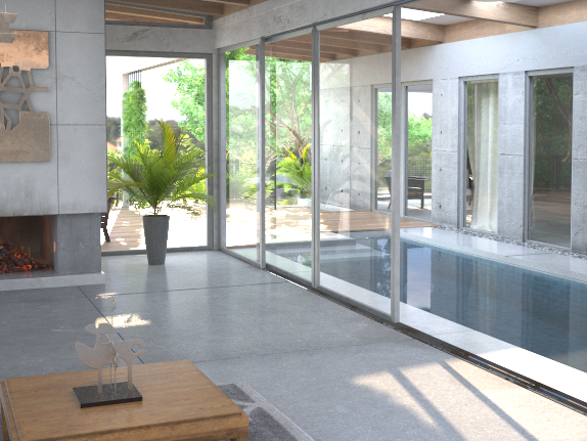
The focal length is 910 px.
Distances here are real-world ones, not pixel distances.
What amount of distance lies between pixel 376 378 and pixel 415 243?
298 inches

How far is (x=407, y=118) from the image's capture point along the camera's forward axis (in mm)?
16312

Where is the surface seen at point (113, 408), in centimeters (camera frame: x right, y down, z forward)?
(-86, 90, 448)

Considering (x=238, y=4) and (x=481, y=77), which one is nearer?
(x=238, y=4)

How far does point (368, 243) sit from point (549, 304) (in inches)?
81.4

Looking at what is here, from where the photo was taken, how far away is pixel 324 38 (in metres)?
9.05

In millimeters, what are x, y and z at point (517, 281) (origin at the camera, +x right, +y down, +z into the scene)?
(2554, 699, 10225)

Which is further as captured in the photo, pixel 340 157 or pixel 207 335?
pixel 340 157

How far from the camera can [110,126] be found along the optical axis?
1196cm

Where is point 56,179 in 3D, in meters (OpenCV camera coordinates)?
(-2.48, -0.44, 9.69)

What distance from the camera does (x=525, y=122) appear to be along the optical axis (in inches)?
506

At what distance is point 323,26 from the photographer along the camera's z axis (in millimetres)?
9052

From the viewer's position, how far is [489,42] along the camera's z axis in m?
13.6

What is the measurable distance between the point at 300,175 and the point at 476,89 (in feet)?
17.6

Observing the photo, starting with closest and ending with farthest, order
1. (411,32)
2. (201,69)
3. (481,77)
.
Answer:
(201,69) → (481,77) → (411,32)

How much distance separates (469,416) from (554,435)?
1.75ft

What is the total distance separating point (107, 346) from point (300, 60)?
18.5 ft

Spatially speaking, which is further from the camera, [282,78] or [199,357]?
[282,78]

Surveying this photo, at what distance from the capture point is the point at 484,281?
10.2 metres

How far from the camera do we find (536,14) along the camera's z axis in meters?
12.6

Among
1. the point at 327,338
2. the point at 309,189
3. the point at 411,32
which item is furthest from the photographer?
the point at 411,32

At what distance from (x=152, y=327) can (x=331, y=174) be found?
2406 mm

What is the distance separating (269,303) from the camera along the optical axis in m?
8.81
